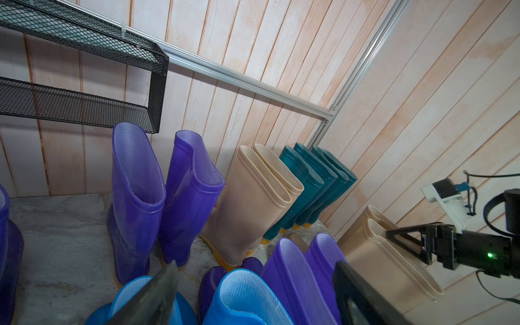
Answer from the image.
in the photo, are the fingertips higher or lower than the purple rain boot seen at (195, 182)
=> lower
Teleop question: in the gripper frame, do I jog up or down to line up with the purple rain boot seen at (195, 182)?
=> down
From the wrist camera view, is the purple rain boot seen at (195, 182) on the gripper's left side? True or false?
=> true
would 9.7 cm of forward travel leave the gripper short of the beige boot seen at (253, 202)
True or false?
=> true
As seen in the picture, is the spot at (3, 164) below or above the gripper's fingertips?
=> above
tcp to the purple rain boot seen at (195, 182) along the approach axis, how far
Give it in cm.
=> about 16.9 cm
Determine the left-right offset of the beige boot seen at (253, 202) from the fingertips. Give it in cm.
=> 0.4 cm left
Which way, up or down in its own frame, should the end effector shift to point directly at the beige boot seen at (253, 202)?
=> down
